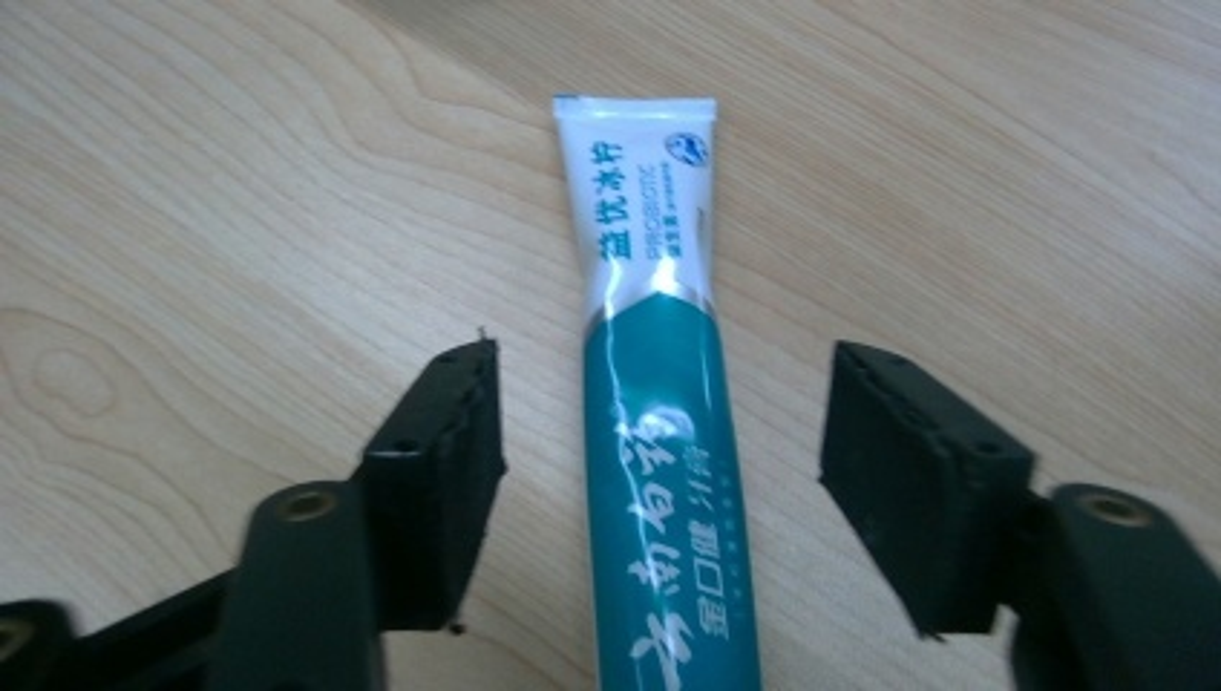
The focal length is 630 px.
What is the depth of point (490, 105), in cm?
18.6
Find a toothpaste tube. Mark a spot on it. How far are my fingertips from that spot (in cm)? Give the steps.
Where the fingertips would meet: at (659, 381), depth ≈ 11.2 cm
Toothpaste tube: at (666, 516), depth ≈ 12.5 cm
Forward = object depth - fingertip depth = 12.5 - 11.2 = 1.3 cm
Right of the fingertips ≈ 0.3 cm
Down from the fingertips ≈ 2.8 cm
Straight-line distance = √(forward² + right² + down²) = √(1.3² + 0.3² + 2.8²) = 3.1 cm
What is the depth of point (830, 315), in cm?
16.5
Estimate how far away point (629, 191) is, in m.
0.156
